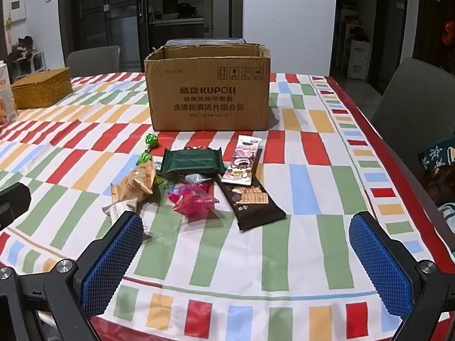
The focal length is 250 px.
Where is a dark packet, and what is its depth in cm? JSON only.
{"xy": [205, 161], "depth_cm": 36.2}
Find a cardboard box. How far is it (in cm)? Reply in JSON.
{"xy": [198, 86], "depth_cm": 44.8}
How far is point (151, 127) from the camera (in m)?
0.513
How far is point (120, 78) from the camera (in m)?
0.868
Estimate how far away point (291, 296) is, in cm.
20.7
